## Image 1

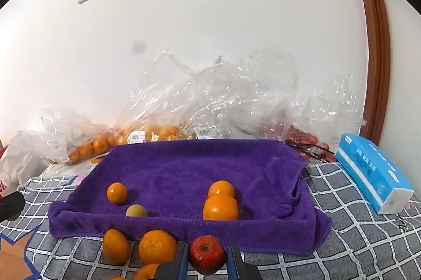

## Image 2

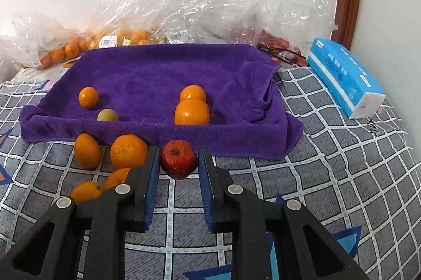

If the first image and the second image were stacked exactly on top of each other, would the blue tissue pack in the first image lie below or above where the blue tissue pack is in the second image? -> below
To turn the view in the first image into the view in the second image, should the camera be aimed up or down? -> down
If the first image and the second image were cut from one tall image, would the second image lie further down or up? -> down
